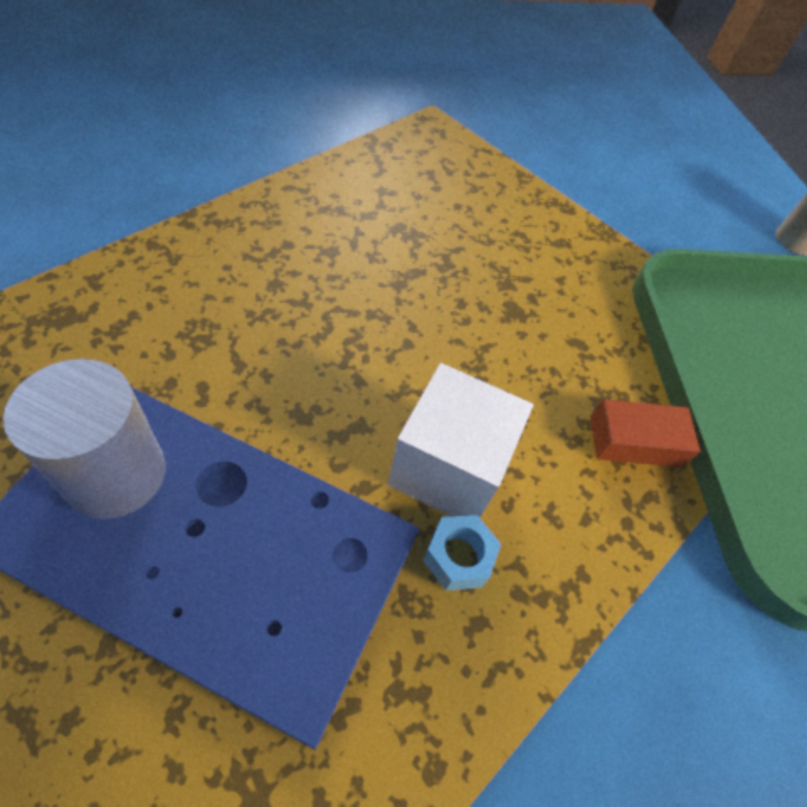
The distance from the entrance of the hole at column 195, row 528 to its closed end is 0.5 cm.
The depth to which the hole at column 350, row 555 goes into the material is 0.4 cm.
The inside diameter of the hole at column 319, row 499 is 1.0 cm.
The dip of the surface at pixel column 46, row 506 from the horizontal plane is 0 deg.
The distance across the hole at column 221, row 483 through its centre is 2.6 cm.
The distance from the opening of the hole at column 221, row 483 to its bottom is 0.9 cm.
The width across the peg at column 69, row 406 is 4.9 cm.
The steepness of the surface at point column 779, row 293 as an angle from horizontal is 0 deg.
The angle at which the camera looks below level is 56 deg.
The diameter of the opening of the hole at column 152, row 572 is 0.6 cm.
